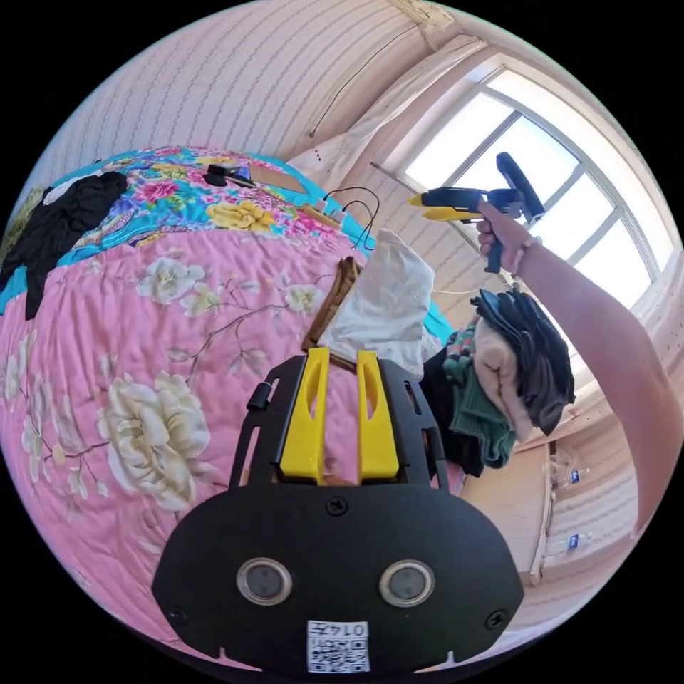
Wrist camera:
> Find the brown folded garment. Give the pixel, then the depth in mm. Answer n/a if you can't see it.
(335, 299), 526 mm
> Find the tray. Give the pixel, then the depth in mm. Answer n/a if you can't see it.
n/a
